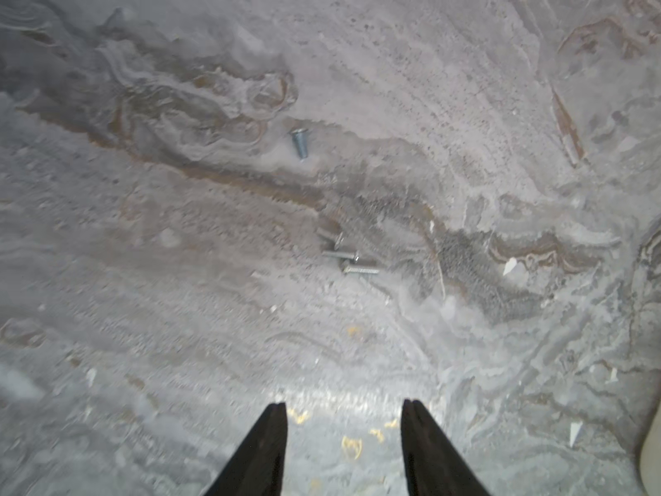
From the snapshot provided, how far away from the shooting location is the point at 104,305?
0.533ft

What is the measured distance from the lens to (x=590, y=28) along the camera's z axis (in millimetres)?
174

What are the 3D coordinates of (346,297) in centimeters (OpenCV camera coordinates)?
(1.0, 2.9, 17.3)

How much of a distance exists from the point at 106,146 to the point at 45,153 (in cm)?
3.0

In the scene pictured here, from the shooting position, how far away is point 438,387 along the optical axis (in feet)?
0.596

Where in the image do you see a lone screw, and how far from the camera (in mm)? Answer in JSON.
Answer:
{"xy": [299, 144], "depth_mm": 161}

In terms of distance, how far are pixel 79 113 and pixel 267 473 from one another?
0.188 m

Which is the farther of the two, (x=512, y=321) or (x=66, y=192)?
(x=512, y=321)

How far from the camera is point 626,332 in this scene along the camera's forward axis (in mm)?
191

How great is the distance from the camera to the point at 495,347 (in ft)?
0.601

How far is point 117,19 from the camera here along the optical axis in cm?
15.4

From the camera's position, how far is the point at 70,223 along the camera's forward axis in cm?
15.8

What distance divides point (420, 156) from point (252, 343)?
149mm

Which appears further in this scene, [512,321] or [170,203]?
[512,321]

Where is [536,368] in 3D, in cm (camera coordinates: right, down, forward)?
(14.5, 7.9, 18.7)

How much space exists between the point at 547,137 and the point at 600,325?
131 mm

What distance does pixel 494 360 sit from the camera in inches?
7.23
